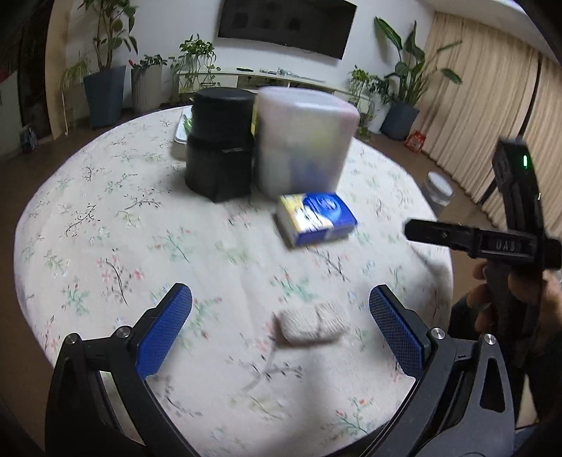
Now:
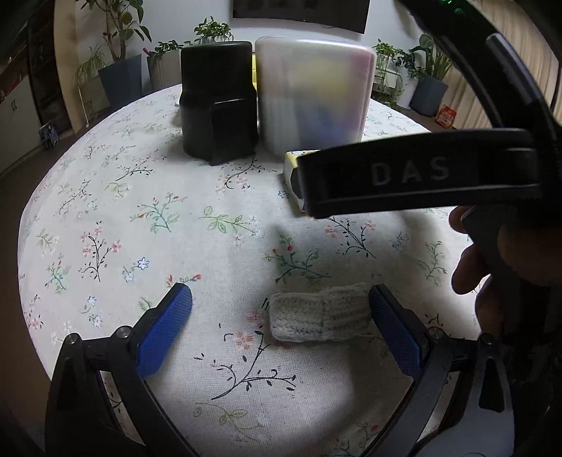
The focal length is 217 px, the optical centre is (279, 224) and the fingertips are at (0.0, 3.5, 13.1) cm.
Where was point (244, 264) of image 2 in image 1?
[254, 288]
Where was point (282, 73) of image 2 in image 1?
[281, 130]
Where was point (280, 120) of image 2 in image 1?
[275, 168]
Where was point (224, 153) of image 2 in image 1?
[226, 193]
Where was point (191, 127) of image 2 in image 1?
[197, 167]
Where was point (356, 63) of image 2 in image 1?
[343, 124]
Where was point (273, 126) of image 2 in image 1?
[269, 172]
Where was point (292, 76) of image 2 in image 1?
[288, 133]
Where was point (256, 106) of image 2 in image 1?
[252, 151]
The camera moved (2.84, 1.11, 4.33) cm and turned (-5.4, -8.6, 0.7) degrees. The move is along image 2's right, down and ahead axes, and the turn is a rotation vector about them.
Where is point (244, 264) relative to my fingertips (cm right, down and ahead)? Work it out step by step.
Match in image 1: (254, 288)
Lens distortion: small
Corrected for the turn = (254, 288) rotated by (5.4, 8.6, -0.7) degrees = (288, 266)
Parallax in x = 288 - 244 = 44 px
Pixels from centre = 288 - 279 = 9 px
Depth = (focal length · move right - pixels from centre · move ahead) / parallax = (217 · 2.84 - 9 · 4.33) / 44 = (616.28 - 38.97) / 44 = 577.31 / 44 = 13.1 cm
Right of the camera = (x - centre x) · depth / focal length = (244 - 279) · 13.1 / 217 = -2.1 cm
Down from the camera = (y - centre y) · depth / focal length = (264 - 224) · 13.1 / 217 = 2.4 cm
Offset = (right, down, depth) - fingertips = (-2.1, 2.4, 13.1) - (0.0, 3.5, 13.1) = (-2.1, -1.1, 0.0) cm
Between the fingers? maybe
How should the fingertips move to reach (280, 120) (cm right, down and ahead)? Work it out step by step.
Match in image 1: (275, 168)
Lens distortion: small
Corrected for the turn = (275, 168) rotated by (5.4, 8.6, -0.7) degrees = (307, 145)
Parallax in x = 307 - 280 = 27 px
Pixels from centre = 307 - 279 = 28 px
Depth = (focal length · move right - pixels from centre · move ahead) / parallax = (217 · 2.84 - 28 · 4.33) / 27 = (616.28 - 121.24) / 27 = 495.04 / 27 = 18.3 cm
Right of the camera ≈ 0.1 cm
Down from the camera ≈ -9.5 cm
Offset = (right, down, depth) - fingertips = (0.1, -9.5, 18.3) - (0.0, 3.5, 13.1) = (0.1, -13.0, 5.2) cm
Between the fingers? no
